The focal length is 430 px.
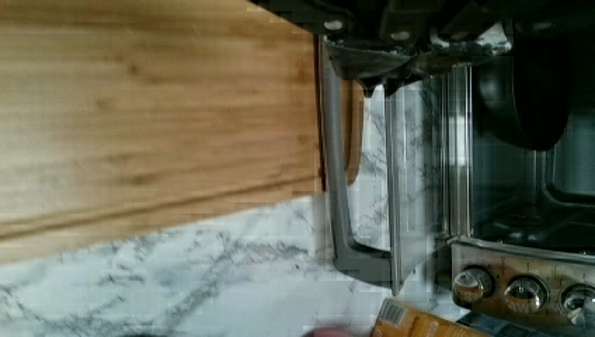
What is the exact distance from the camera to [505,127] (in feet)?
1.540

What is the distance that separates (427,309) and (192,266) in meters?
0.329

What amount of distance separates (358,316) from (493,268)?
0.505 feet

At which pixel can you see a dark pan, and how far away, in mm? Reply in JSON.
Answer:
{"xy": [524, 98], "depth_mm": 518}

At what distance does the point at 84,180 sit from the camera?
0.867ft

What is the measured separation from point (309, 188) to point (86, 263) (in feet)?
0.589

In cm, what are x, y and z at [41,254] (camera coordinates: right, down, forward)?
(-15.2, 5.3, 25.2)

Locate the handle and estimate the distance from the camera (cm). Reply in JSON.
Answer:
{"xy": [334, 174], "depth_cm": 37.5}

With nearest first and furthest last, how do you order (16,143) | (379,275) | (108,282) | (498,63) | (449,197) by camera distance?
(16,143), (108,282), (379,275), (498,63), (449,197)

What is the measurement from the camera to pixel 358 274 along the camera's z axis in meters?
0.376

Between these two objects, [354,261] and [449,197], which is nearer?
[354,261]

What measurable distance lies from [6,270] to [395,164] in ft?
0.920

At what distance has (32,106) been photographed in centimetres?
24.5

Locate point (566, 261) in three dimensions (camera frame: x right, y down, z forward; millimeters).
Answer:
(256, 95, 424)

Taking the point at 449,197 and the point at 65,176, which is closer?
the point at 65,176

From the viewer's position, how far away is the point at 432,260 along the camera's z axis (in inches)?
21.20

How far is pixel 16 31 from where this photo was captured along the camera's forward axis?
23.8 centimetres

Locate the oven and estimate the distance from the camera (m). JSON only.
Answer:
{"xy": [518, 174], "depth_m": 0.599}

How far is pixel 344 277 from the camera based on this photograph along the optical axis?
0.441 meters

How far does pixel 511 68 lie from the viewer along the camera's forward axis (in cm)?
44.0
